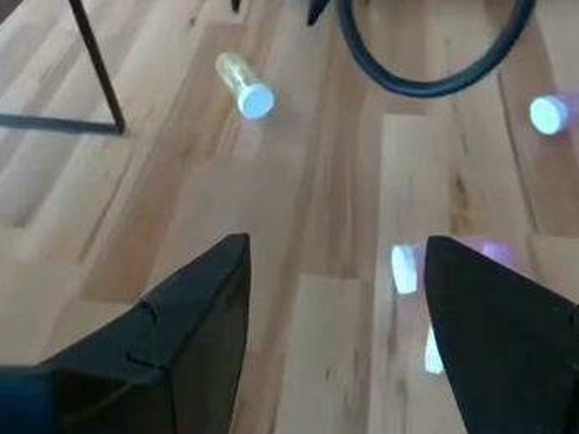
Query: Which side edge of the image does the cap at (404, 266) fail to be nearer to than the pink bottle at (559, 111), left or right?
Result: right
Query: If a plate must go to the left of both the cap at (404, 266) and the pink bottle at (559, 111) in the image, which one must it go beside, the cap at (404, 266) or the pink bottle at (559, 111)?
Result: the cap
